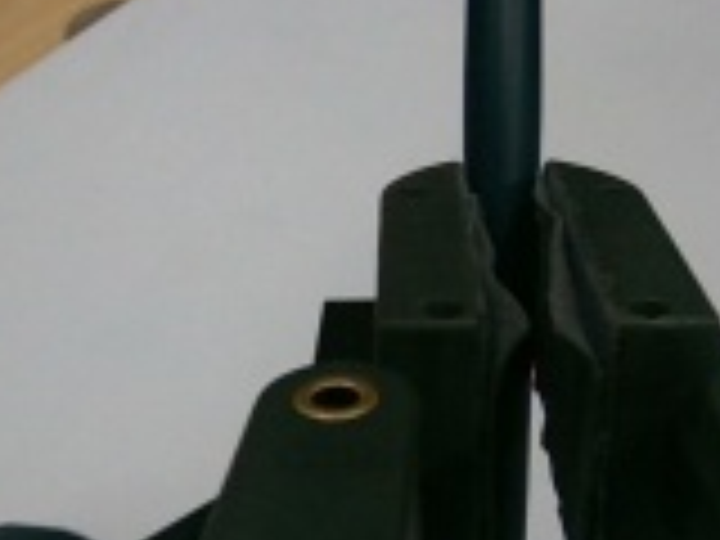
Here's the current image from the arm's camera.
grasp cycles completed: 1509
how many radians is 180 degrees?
Pi radians, about 3.14
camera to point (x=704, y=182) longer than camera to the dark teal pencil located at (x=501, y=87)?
yes
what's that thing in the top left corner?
It's a bit of a light brown, wood-coloured surface with a darker patch on its edge.
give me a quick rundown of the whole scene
Two dark gripper jaws are closed around a slim, dark teal rod that runs up out of the frame. A dark part with a brass-coloured ring sits in front on the left. Behind it all is a plain pale surface, with some wood colour in the top left corner.
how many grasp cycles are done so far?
1509 grasp cycles are done.
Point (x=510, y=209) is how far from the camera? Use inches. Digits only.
3.8
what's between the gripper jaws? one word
Rod
